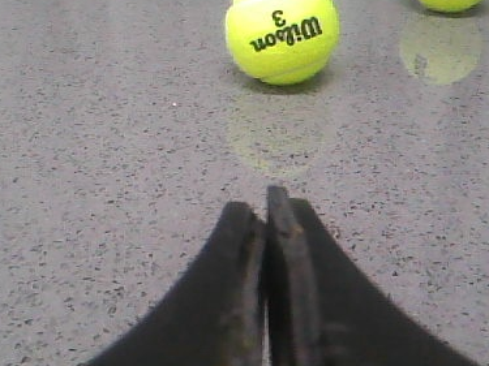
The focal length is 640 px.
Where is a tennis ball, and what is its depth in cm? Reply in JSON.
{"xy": [281, 21], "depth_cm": 35.9}
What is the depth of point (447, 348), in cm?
7.2
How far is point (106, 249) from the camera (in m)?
0.248
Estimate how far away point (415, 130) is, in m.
0.341
